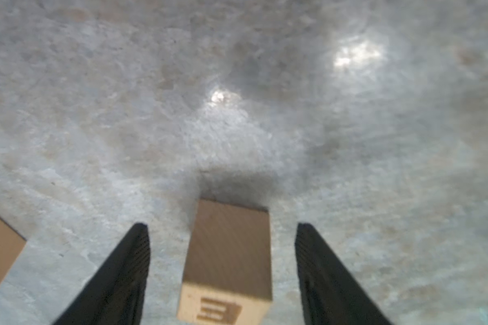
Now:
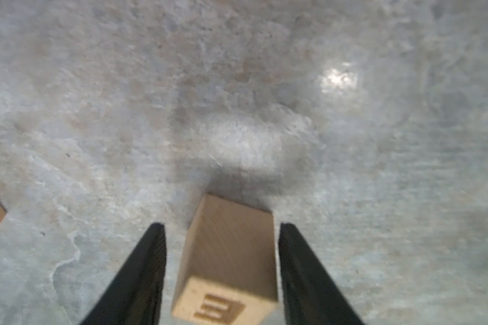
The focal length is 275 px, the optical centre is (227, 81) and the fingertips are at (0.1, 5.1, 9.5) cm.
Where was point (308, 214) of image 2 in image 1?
[283, 203]
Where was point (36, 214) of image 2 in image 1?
[49, 239]
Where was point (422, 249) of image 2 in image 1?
[416, 222]
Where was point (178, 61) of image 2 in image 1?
[106, 83]
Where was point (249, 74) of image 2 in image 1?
[171, 81]
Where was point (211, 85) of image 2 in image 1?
[143, 97]
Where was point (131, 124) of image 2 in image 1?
[92, 146]
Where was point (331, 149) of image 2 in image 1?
[278, 136]
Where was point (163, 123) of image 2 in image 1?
[117, 141]
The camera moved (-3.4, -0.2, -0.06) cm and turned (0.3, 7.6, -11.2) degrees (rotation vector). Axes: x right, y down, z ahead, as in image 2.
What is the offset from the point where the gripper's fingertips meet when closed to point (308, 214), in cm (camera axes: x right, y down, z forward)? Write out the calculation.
Same point in image 1: (283, 203)
Lens distortion: small
Without the rotation = (283, 203) rotated by (-0.3, -7.6, 11.2) degrees = (222, 208)
Disparity in x = 222 − 308 = -86 px
Pixels from centre = 222 − 227 = -5 px
Depth = (focal length × move right − pixels from centre × move ahead) / disparity = (275 × (-3.4) − (-5) × (-0.06)) / (-86) = (-935 − 0.3) / (-86) = -935.3 / (-86) = 10.9 cm
Right of the camera ≈ 3.2 cm
Down from the camera ≈ 4.9 cm
From the fingertips = (right, down, depth) − fingertips = (3.2, 4.9, 10.9) − (0.1, 5.1, 9.5) = (3.1, -0.2, 1.4) cm
If I closed now, would that point be between the fingertips? maybe
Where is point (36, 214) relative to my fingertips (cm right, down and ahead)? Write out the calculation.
Same point in image 1: (49, 239)
Lens distortion: small
Without the rotation = (49, 239) rotated by (-0.3, -7.6, 11.2) degrees = (-41, 213)
Disparity in x = -41 − 36 = -77 px
Pixels from centre = -41 − 227 = -268 px
Depth = (focal length × move right − pixels from centre × move ahead) / disparity = (275 × (-3.4) − (-268) × (-0.06)) / (-77) = (-935 − 16.08) / (-77) = -951.08 / (-77) = 12.4 cm
Right of the camera ≈ -8.6 cm
Down from the camera ≈ 5.6 cm
From the fingertips = (right, down, depth) − fingertips = (-8.6, 5.6, 12.4) − (0.1, 5.1, 9.5) = (-8.7, 0.5, 2.9) cm
If I closed now, would that point be between the fingertips? no
